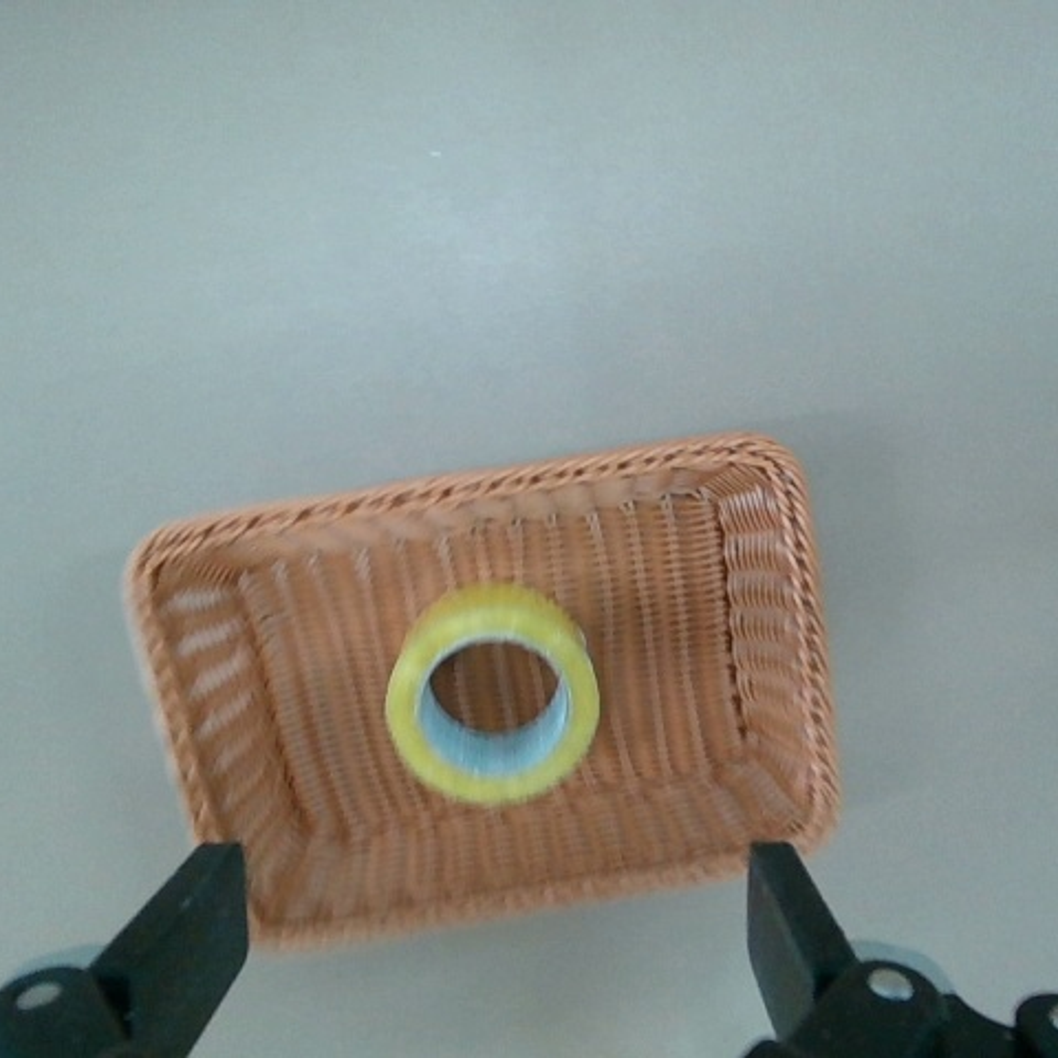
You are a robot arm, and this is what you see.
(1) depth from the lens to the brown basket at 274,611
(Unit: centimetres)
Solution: The range from the camera to the brown basket at 274,611 is 47.9 centimetres.
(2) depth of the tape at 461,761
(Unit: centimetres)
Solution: The range from the camera to the tape at 461,761 is 46.3 centimetres.
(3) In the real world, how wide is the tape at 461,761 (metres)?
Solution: The span of the tape at 461,761 from edge to edge is 0.110 metres.
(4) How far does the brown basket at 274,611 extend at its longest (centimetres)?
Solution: The real-world length of the brown basket at 274,611 comes to approximately 34.0 centimetres.
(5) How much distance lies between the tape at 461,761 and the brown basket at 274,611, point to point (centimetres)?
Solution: The brown basket at 274,611 lies at a distance from the tape at 461,761 of about 13.4 centimetres.
